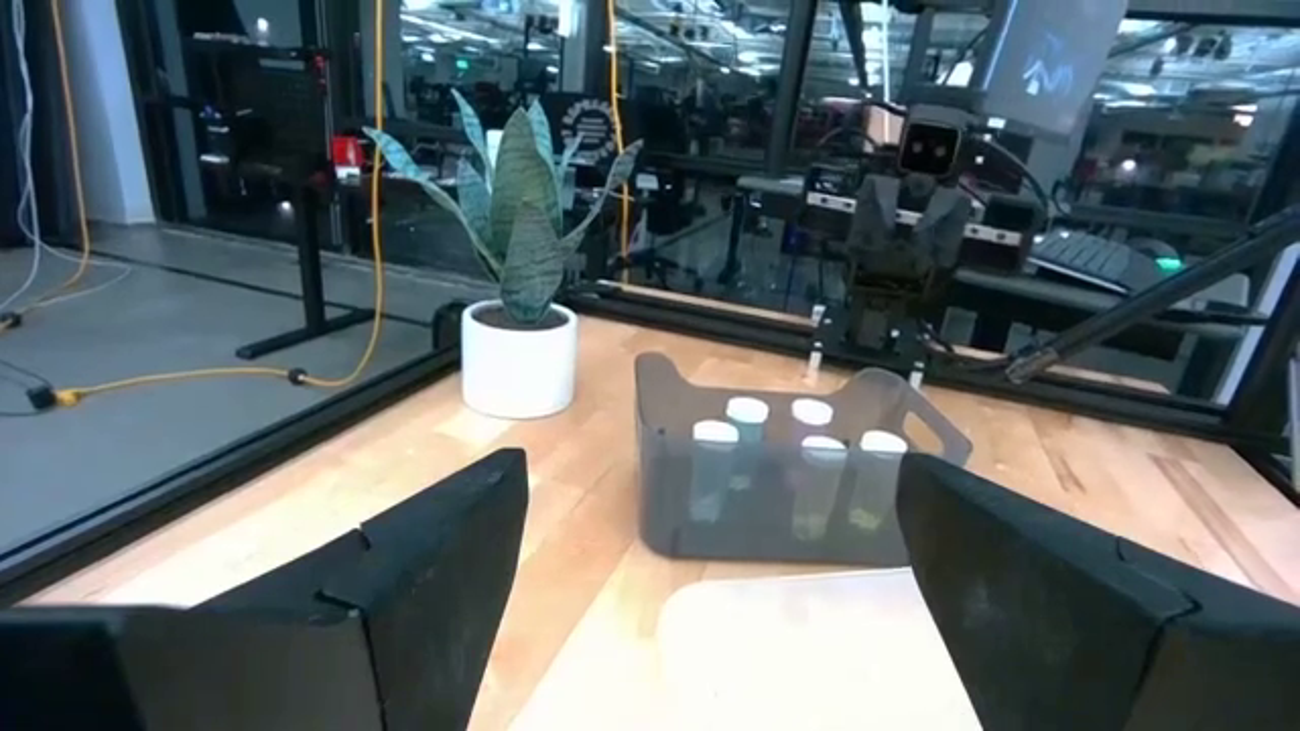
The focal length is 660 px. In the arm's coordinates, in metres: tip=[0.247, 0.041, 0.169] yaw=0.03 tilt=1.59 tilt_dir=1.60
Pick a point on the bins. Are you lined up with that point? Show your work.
Bins: at (711, 478)
Where the gripper would land if lowered straight down: below the image
Error right in the image ≈ 0.038 m
Error up in the image ≈ 0.232 m
Image right, in the arm's axes = (cos(yaw), sin(yaw)) = (cos(0.03), sin(0.03)) = (1.000, 0.030)
Image up, in the arm's axes = (-sin(yaw), cos(yaw)) = (-0.030, 1.000)
Move = error right · image right + error up · image up = 0.038 · (1.000, 0.030) + 0.232 · (-0.030, 1.000) = (0.031, 0.233) m
Goal = tip + move = (0.247, 0.041) + (0.031, 0.233) = (0.278, 0.274) m
Length of the move = √(0.031² + 0.233²) = 0.235 m
Lined up (within 0.02 m)? 0.235 ≥ 0.02, so no
